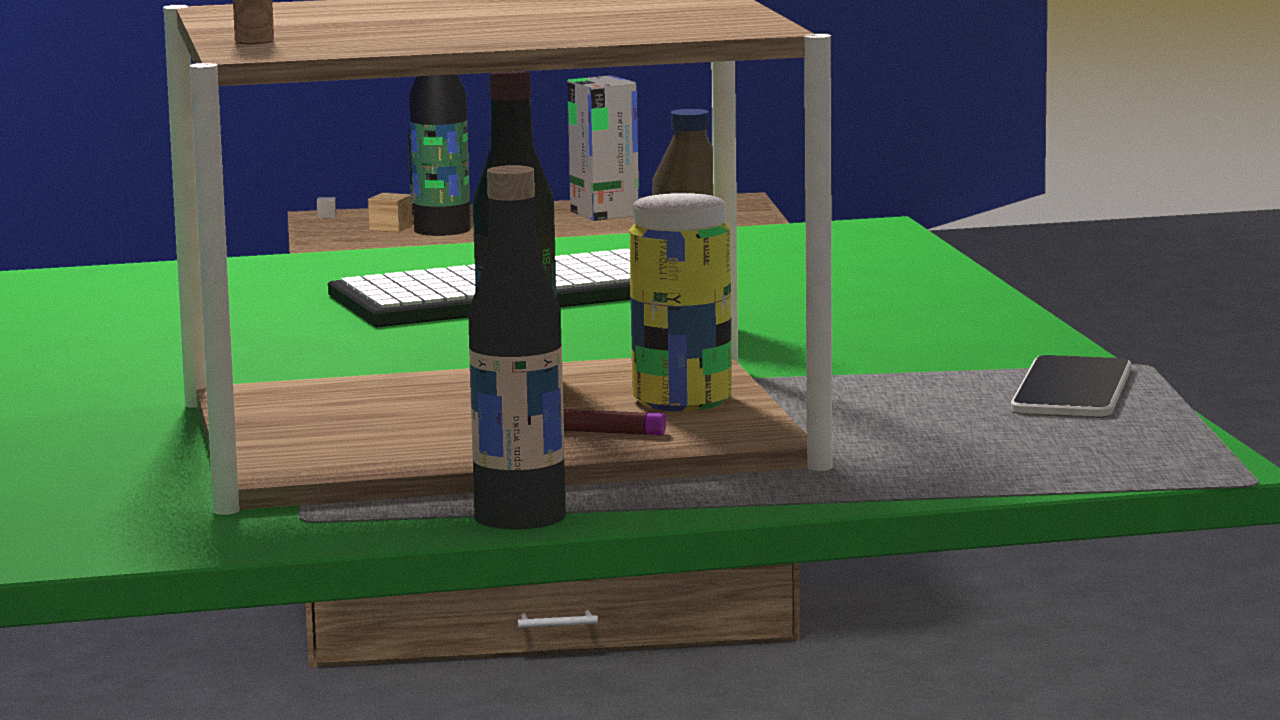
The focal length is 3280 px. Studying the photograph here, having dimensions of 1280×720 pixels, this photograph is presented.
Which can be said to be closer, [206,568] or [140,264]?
[206,568]

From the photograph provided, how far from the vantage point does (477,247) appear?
2405mm

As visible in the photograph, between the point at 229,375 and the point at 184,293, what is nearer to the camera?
the point at 229,375

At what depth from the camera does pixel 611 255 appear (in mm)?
2862

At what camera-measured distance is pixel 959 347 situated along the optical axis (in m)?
2.585

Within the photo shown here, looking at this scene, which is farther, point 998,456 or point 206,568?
point 998,456

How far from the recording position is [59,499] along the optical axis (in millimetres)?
2215

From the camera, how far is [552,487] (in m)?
2.127

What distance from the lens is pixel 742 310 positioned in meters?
2.723

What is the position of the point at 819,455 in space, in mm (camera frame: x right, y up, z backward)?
(123, -65, -2242)

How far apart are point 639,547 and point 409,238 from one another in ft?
7.508

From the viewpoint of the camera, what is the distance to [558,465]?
213.0 centimetres

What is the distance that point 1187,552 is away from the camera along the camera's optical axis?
15.894 ft

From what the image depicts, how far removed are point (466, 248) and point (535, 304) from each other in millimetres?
895

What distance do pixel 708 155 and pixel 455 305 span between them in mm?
259

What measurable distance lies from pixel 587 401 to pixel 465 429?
0.365 feet

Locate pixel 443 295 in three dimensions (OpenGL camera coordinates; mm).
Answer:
(-163, 54, -2721)
